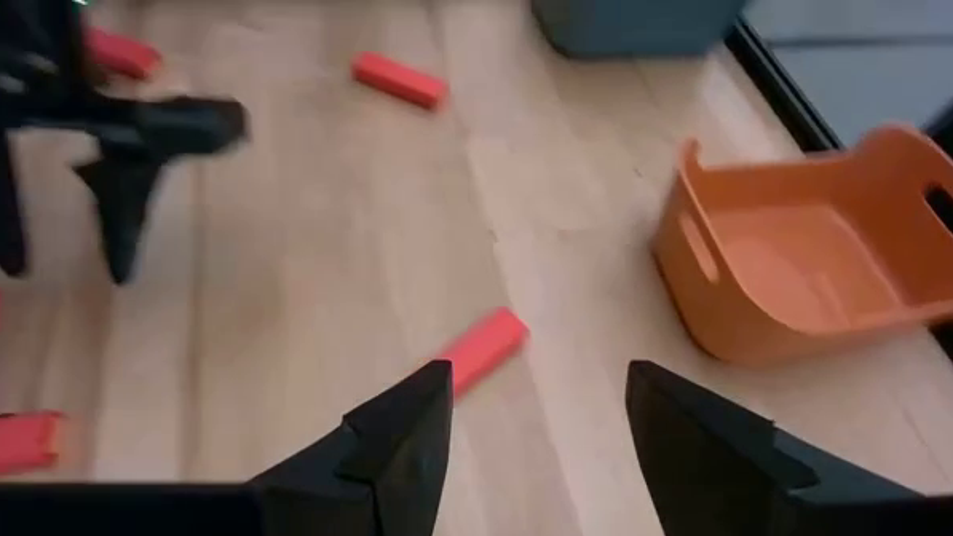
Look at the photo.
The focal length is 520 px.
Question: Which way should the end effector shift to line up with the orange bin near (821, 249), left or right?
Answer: right

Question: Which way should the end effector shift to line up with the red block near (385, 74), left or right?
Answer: left

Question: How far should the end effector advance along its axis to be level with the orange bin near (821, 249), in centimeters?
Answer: 28.4 centimeters

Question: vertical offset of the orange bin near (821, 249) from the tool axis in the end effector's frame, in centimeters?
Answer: down 5.4 centimeters

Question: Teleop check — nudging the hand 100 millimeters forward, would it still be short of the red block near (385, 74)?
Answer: yes

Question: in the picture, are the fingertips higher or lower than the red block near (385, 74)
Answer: lower

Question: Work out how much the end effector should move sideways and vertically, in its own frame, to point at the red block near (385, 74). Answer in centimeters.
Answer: left 10.0 centimeters, up 7.3 centimeters

